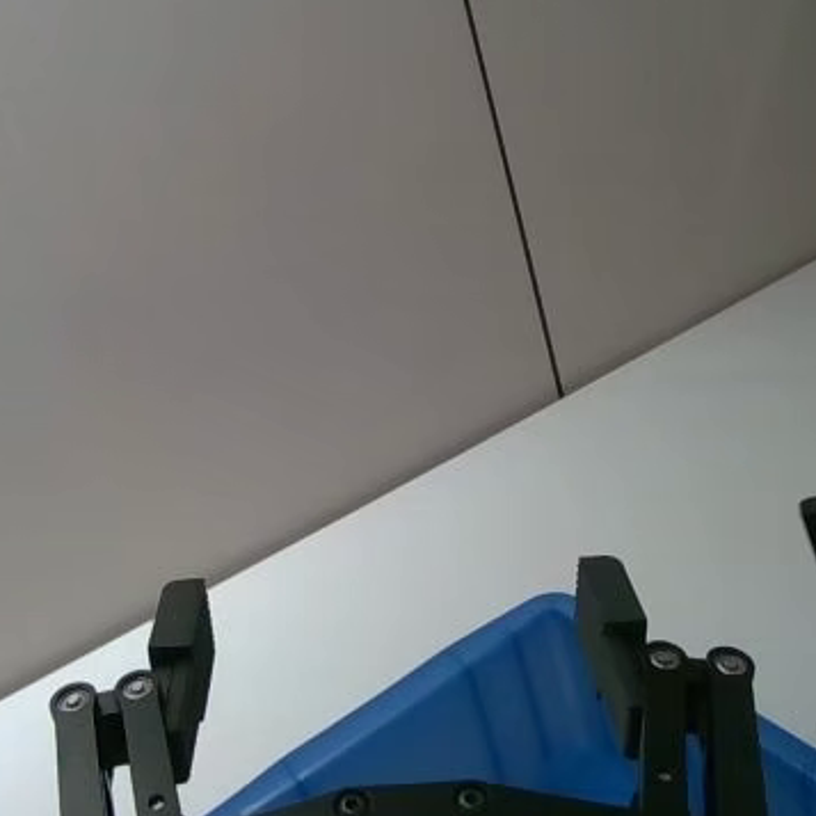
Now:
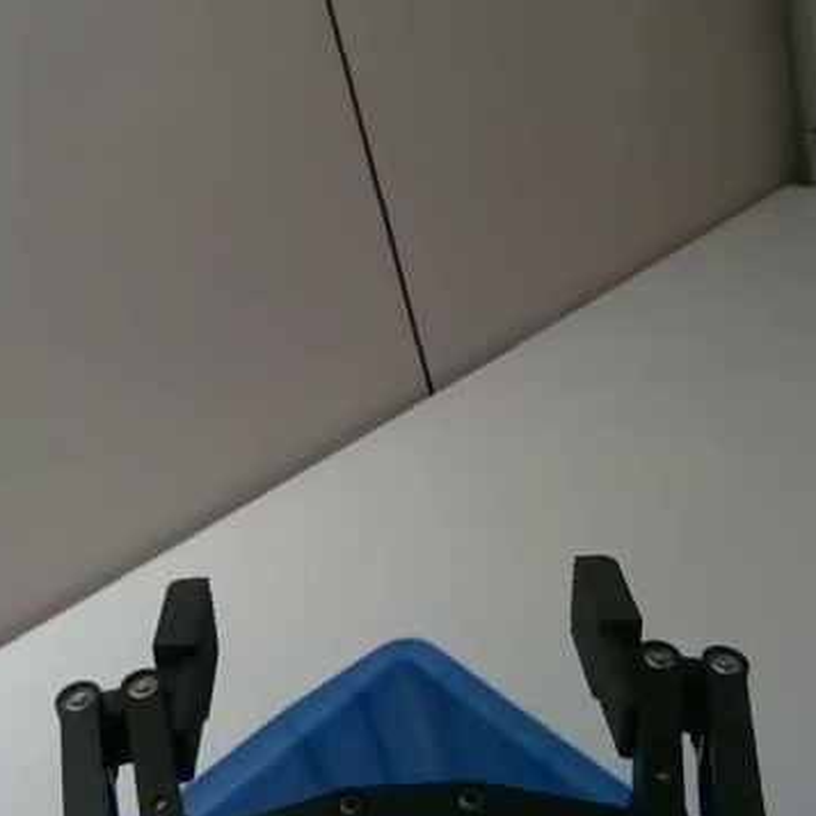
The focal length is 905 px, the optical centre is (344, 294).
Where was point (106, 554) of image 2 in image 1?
[267, 528]
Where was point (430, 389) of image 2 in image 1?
[561, 392]
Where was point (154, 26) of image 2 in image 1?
[320, 57]
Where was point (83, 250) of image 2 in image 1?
[255, 255]
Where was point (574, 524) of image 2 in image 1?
[703, 516]
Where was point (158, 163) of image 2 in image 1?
[321, 178]
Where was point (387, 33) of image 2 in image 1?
[526, 58]
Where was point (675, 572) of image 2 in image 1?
[801, 560]
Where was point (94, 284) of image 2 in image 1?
[264, 285]
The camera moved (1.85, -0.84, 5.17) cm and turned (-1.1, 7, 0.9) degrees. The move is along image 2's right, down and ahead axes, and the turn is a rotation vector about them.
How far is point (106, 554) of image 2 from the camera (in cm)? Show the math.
Match in image 1: (267, 528)
Lens distortion: small
With the camera's turn undone = (267, 528) rotated by (1.1, -7, -0.9) degrees = (158, 516)
Parallax in x = 158 − 106 = 52 px
Pixels from centre = 158 − 344 = -186 px
Depth = (focal length × move right − pixels from centre × move ahead) ÷ parallax = (905 × 1.85 − (-186) × 5.17) ÷ 52 = (1674.25 − (-961.62)) ÷ 52 = 2635.87 ÷ 52 = 50.7 cm
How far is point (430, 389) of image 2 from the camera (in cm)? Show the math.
Match in image 1: (561, 392)
Lens distortion: small
With the camera's turn undone = (561, 392) rotated by (1.1, -7, -0.9) degrees = (448, 370)
Parallax in y = 370 − 389 = -19 px
Pixels from centre = 370 − 294 = 76 px
Depth = (focal length × move down − pixels from centre × move ahead) ÷ parallax = (905 × (-0.84) − 76 × 5.17) ÷ (-19) = (-760.2 − 392.92) ÷ (-19) = -1153.12 ÷ (-19) = 60.7 cm
